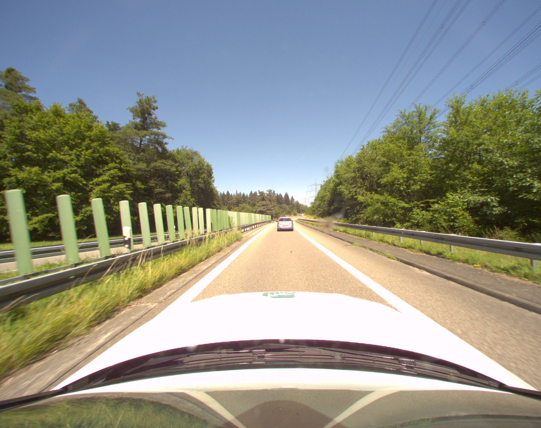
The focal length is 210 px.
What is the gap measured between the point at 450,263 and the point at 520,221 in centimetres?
654

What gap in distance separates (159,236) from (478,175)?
16.5m

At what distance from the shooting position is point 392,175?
13.7 m

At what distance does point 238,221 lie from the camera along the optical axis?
17.8 m

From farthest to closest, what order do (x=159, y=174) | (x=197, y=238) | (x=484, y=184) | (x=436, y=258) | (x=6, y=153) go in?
(x=159, y=174) > (x=6, y=153) > (x=484, y=184) > (x=197, y=238) > (x=436, y=258)

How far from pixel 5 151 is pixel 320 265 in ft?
103

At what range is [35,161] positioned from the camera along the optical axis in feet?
80.0

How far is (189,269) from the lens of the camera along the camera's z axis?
6.01 m

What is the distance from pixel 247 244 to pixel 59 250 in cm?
726

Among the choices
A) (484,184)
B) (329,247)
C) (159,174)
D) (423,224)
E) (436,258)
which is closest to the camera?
(436,258)

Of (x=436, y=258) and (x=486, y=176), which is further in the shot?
(x=486, y=176)

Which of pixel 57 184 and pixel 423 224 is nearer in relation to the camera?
pixel 423 224

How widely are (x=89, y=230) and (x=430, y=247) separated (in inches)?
1259

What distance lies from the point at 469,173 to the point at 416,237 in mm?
8772

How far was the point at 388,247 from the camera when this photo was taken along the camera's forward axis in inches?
332

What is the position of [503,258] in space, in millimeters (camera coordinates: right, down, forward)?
(6179, 1153, 5296)

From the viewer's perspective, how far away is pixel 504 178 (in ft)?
28.1

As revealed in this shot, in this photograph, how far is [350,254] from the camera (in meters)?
7.83

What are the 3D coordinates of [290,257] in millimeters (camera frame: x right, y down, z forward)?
(743, 1559, 7581)

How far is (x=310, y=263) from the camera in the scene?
21.4 ft

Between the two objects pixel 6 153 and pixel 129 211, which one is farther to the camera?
pixel 6 153

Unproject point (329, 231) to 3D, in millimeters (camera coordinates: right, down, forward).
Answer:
(5195, 1494, 18130)

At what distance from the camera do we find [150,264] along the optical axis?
17.2 ft
